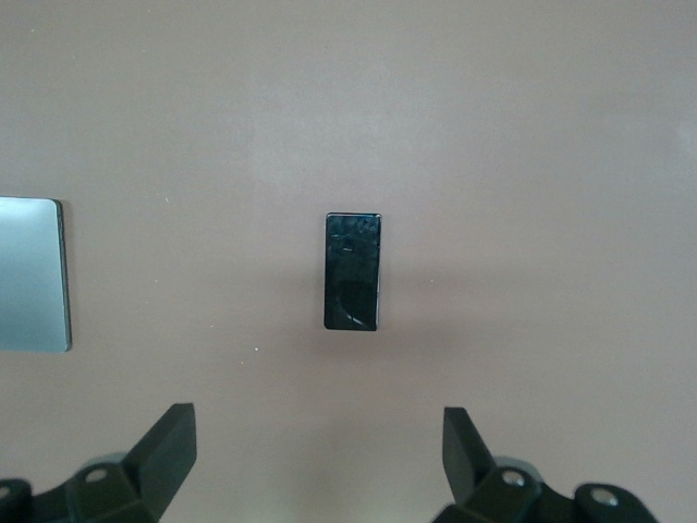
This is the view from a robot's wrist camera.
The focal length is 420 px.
Hey, how wide's the phone @ x=352, y=250 (meters)?

0.070 m

How long is the phone @ x=352, y=250, measured along its longest visible side (meters)?

0.154 m

the depth at the phone @ x=352, y=250 (meters)?

0.553 m

